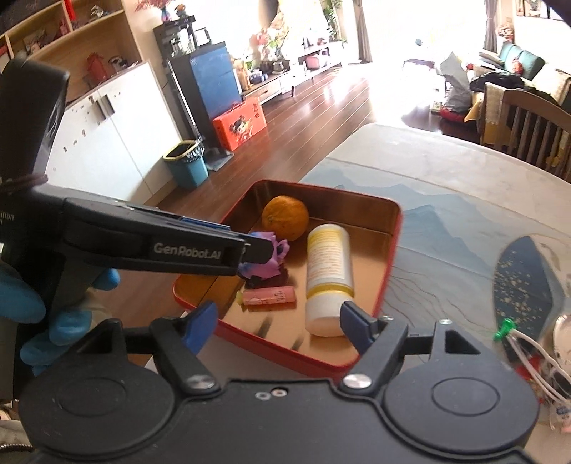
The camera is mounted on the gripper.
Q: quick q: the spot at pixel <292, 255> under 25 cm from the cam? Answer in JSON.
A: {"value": false}
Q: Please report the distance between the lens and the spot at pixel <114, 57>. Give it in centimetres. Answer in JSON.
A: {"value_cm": 127.8}
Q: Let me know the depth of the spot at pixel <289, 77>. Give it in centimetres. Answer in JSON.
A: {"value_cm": 252.7}
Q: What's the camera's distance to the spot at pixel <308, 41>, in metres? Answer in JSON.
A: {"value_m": 2.872}
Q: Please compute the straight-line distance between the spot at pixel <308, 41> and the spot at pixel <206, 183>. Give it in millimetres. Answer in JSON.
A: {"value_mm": 2722}
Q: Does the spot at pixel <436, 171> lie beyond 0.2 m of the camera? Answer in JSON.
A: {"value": true}
